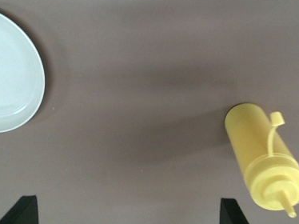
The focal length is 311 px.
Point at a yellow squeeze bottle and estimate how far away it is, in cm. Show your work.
Pixel: (264, 158)
Edges: (240, 170), (289, 152)
Apparent size = sqrt((289 - 240)^2 + (170 - 152)^2) = 52 px
Real size ≈ 6.0 cm
Depth = focal length * real size / apparent size = 311 * 6.0 / 52 = 35.9 cm
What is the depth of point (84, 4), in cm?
43.1
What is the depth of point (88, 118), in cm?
49.9
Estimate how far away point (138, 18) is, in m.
0.436
